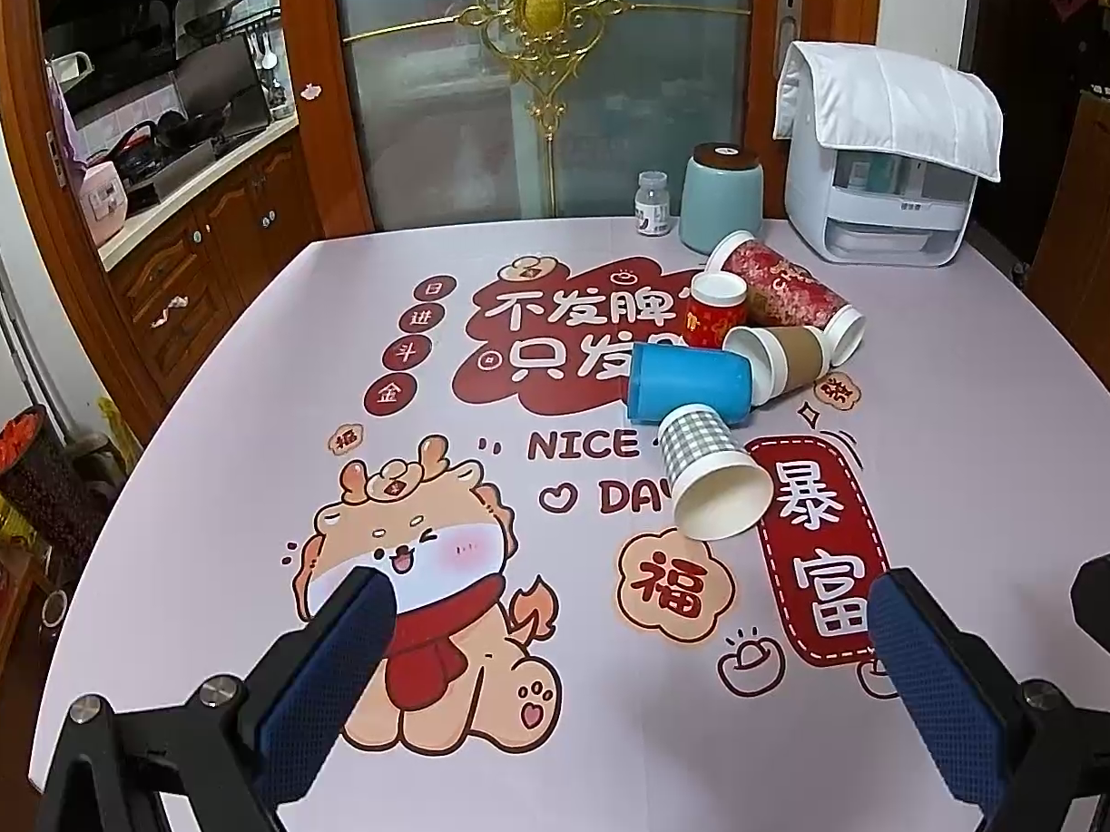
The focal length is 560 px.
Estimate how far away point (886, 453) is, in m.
0.463
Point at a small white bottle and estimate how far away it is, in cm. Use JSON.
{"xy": [652, 202], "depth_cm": 73.8}
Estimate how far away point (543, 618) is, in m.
0.355
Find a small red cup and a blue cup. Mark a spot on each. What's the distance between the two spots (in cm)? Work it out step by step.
Small red cup: at (717, 292), depth ≈ 51.0 cm
Blue cup: at (666, 375), depth ≈ 45.3 cm
Difference across the image ≈ 9.8 cm
Depth difference = 51.0 − 45.3 = 5.7 cm
Straight-line distance = √(difference across the image² + depth difference²) = √(9.8² + 5.7²) = 11.3 cm
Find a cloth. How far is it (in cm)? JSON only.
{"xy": [879, 100], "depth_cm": 54.5}
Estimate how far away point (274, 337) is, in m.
0.604
